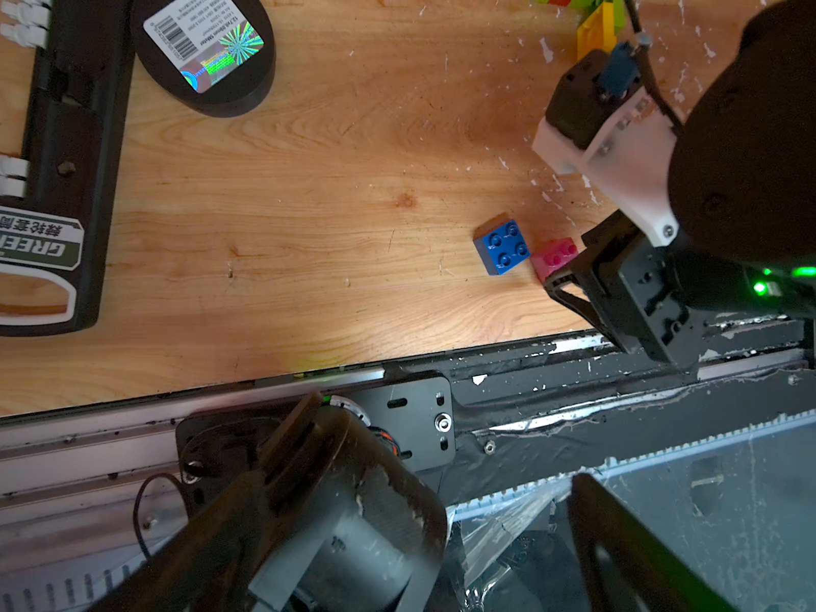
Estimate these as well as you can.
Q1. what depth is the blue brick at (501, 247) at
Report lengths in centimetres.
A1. 26.8 cm.

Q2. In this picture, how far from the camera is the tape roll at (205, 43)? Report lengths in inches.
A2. 8.5 in.

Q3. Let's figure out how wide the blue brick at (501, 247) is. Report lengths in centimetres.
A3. 3.6 cm.

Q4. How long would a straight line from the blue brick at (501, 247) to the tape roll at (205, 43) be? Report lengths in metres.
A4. 0.236 m.

